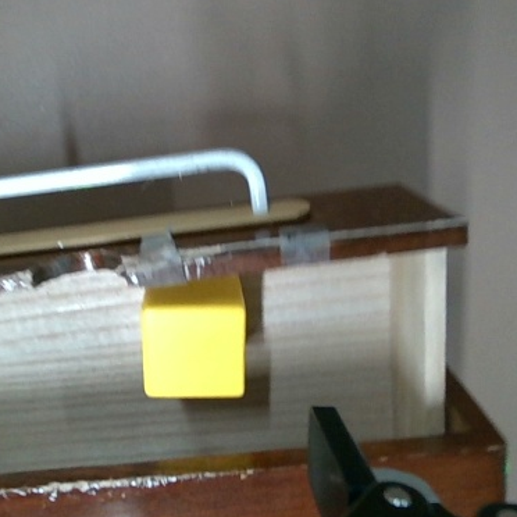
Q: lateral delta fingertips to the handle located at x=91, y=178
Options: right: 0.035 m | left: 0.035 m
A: left: 0.035 m
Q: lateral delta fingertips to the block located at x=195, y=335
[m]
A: Right: 0.014 m.
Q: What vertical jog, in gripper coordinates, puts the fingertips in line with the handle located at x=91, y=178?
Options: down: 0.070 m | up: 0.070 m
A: up: 0.070 m
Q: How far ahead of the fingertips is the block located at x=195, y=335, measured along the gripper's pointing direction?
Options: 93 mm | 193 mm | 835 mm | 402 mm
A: 93 mm
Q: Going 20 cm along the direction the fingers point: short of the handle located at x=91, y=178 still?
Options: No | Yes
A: No
